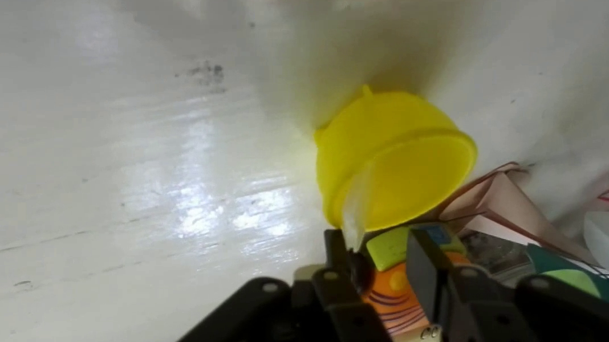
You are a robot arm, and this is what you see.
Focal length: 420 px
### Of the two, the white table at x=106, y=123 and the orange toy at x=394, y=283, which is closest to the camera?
white table

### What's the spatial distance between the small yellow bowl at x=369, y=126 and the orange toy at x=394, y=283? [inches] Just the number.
5.5

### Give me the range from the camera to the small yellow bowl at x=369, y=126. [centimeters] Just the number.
13.5

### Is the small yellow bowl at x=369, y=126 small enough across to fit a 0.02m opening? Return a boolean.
False

